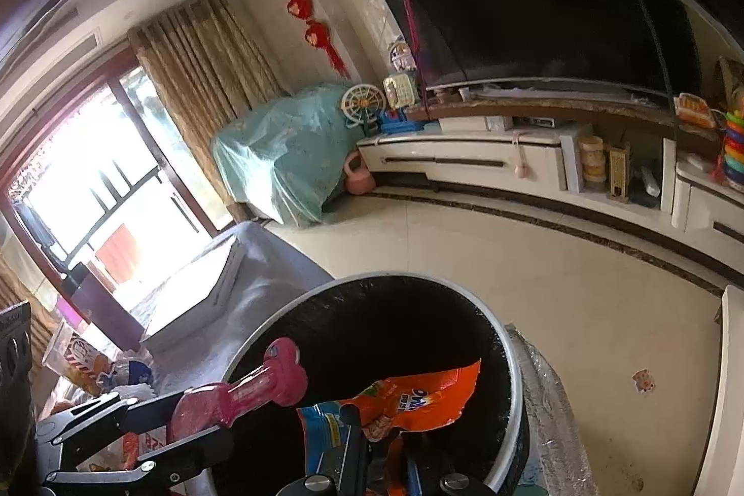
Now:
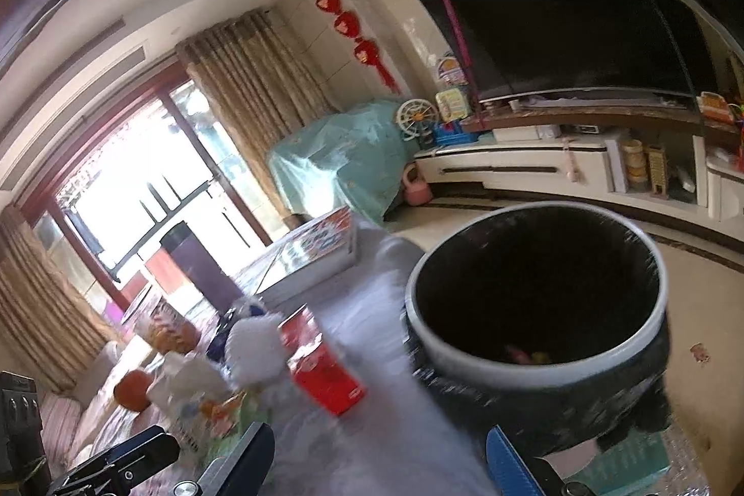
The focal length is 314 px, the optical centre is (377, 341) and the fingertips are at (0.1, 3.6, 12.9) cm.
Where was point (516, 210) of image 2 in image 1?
[364, 277]
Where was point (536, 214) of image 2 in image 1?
[390, 286]
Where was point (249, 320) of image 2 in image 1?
[120, 388]
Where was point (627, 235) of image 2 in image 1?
[492, 335]
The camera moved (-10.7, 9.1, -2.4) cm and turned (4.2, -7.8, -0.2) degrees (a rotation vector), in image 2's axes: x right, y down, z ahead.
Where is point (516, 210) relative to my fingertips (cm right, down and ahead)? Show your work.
Match in image 1: (364, 277)
Lens distortion: too large to triangulate
Estimated depth ≈ 24.7 cm
Right of the camera ≈ 12.6 cm
Down from the camera ≈ -11.9 cm
From the fingertips = (right, down, depth) − fingertips = (12.6, -11.9, 24.7) − (0.1, 3.6, 12.9) = (12.5, -15.5, 11.8) cm
If I closed now, would that point be between the fingertips? no
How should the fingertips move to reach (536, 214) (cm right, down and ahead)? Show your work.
Match in image 1: (390, 286)
Lens distortion: too large to triangulate
Estimated depth ≈ 23.9 cm
Right of the camera ≈ 14.3 cm
Down from the camera ≈ -11.4 cm
From the fingertips = (right, down, depth) − fingertips = (14.3, -11.4, 23.9) − (0.1, 3.6, 12.9) = (14.2, -15.0, 11.0) cm
If I closed now, would that point be between the fingertips? no
